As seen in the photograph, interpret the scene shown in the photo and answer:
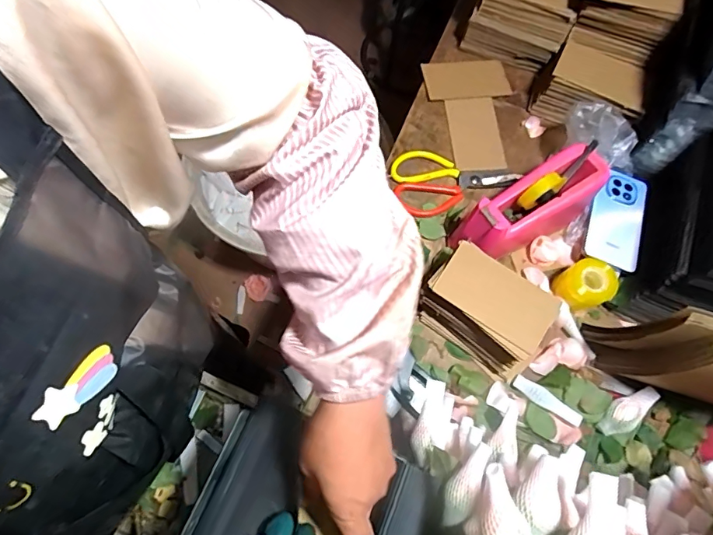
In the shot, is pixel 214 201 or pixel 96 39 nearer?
pixel 96 39

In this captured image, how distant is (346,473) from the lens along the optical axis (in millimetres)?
344

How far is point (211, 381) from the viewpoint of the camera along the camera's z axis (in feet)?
1.899

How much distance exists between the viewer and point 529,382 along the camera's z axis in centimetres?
62.2

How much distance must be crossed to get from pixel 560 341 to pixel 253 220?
47.9 cm

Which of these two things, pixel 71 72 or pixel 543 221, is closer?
pixel 71 72

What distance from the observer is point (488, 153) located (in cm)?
73.9

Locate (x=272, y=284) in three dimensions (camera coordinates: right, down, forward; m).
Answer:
(-0.261, 0.052, 1.437)

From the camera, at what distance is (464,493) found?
43.8 centimetres

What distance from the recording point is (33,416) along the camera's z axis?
0.229 metres

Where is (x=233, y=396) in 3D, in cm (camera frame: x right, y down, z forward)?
(-15.3, 16.1, 57.5)

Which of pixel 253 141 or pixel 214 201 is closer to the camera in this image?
pixel 253 141

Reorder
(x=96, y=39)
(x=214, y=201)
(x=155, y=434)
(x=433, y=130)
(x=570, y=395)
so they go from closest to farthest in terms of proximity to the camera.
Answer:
(x=96, y=39) → (x=155, y=434) → (x=570, y=395) → (x=433, y=130) → (x=214, y=201)

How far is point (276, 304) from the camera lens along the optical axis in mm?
1450

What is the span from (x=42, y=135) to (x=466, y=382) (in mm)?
543

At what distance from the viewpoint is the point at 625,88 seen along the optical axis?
739 mm

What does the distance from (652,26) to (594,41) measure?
0.242 ft

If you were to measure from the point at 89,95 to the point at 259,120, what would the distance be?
9.2 centimetres

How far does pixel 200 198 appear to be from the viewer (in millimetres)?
1151

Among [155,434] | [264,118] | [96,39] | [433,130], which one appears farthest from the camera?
[433,130]

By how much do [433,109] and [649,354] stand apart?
461 mm

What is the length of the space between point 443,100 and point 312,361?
58.0cm

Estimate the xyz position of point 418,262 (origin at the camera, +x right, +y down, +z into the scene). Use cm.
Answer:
(4.5, -0.4, 34.8)
